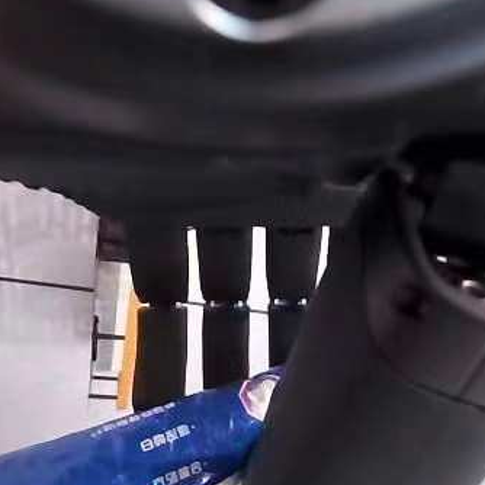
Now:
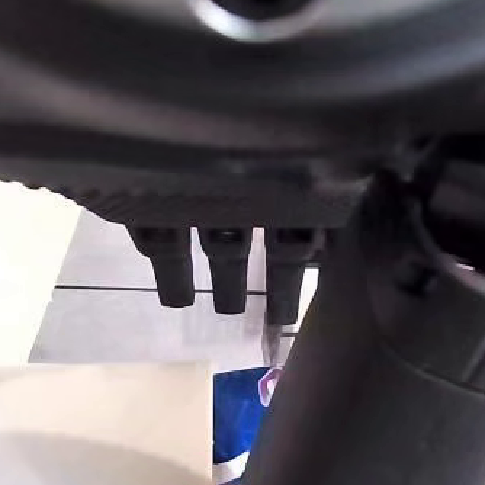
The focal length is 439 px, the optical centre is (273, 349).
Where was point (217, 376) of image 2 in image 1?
moved
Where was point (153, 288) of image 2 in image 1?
moved
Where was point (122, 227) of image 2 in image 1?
moved
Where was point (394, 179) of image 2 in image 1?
on the gripper
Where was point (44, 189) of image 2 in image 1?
moved
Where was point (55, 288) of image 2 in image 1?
moved
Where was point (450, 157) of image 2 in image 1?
on the gripper
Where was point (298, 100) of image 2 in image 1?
on the gripper
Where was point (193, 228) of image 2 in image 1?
on the gripper
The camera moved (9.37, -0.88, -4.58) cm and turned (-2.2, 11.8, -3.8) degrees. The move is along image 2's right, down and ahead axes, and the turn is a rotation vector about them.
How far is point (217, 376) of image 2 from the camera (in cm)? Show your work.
Same point in image 1: it moved, so can't triangulate
Estimated depth ≈ 5.6 cm
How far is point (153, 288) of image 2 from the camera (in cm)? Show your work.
Same point in image 1: it moved, so can't triangulate
Estimated depth ≈ 4.9 cm
